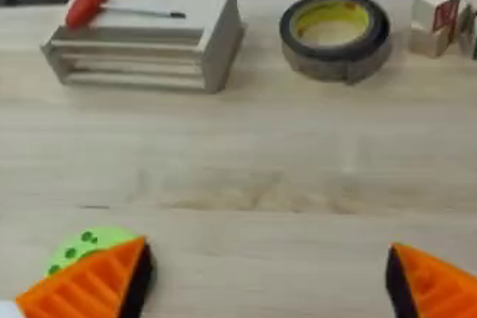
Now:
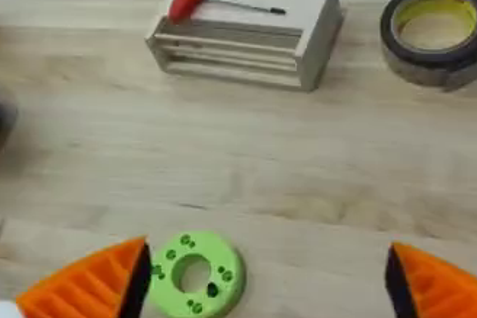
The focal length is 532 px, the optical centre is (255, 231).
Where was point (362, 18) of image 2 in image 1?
[262, 28]
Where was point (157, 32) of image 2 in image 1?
[54, 39]
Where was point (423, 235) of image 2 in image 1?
[341, 213]
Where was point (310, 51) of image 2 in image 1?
[212, 48]
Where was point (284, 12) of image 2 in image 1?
[184, 16]
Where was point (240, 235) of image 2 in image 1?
[149, 230]
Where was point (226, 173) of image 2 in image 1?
[131, 173]
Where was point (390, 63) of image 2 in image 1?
[292, 62]
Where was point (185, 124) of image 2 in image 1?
[86, 130]
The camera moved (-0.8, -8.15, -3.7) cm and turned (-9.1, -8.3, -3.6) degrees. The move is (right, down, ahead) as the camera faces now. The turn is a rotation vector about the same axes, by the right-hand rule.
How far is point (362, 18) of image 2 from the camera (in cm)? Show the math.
Match in image 1: (262, 28)
Lens distortion: small
Corrected for the turn = (262, 28) rotated by (9.1, 8.3, 3.6) degrees = (360, -77)
Parallax in y = -77 - 18 = -95 px
Pixels from centre = -77 - 231 = -308 px
Depth = (focal length * move down - pixels from centre * move ahead) / parallax = (532 * (-8.15) - (-308) * (-3.7)) / (-95) = (-4335.8 - 1139.6) / (-95) = -5475.4 / (-95) = 57.6 cm
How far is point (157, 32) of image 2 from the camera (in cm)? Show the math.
Match in image 1: (54, 39)
Lens distortion: small
Corrected for the turn = (54, 39) rotated by (9.1, 8.3, 3.6) degrees = (142, -63)
Parallax in y = -63 - 32 = -95 px
Pixels from centre = -63 - 231 = -294 px
Depth = (focal length * move down - pixels from centre * move ahead) / parallax = (532 * (-8.15) - (-294) * (-3.7)) / (-95) = (-4335.8 - 1087.8) / (-95) = -5423.6 / (-95) = 57.1 cm
